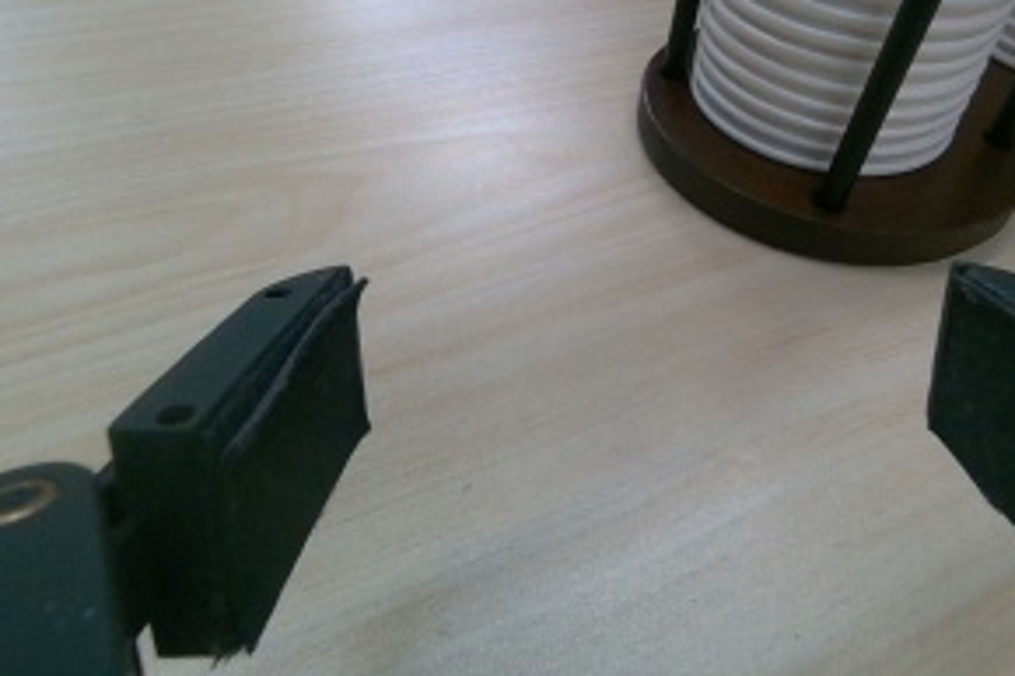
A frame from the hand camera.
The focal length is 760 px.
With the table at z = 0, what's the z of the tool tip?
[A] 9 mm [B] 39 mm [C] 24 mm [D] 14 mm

[B] 39 mm

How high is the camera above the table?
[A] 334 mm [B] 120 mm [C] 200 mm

[B] 120 mm

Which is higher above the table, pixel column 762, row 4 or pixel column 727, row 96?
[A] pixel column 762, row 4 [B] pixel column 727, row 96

[A] pixel column 762, row 4

